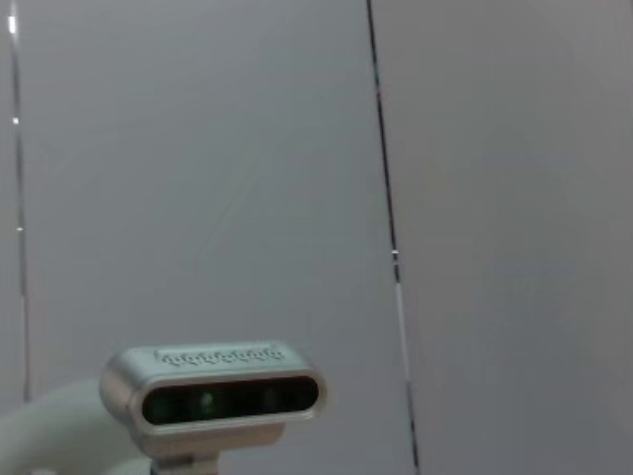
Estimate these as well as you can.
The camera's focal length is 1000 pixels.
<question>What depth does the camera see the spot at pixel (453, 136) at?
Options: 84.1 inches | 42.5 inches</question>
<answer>42.5 inches</answer>
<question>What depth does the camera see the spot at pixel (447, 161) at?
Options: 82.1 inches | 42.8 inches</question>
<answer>42.8 inches</answer>
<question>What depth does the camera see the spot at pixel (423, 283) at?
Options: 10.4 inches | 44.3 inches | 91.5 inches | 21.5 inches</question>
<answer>44.3 inches</answer>
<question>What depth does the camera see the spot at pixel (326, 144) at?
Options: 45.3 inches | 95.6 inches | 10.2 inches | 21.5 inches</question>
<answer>45.3 inches</answer>
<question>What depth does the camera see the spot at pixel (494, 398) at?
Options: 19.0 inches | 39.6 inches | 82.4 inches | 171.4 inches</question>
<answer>39.6 inches</answer>
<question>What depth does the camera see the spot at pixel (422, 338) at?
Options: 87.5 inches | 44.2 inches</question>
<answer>44.2 inches</answer>
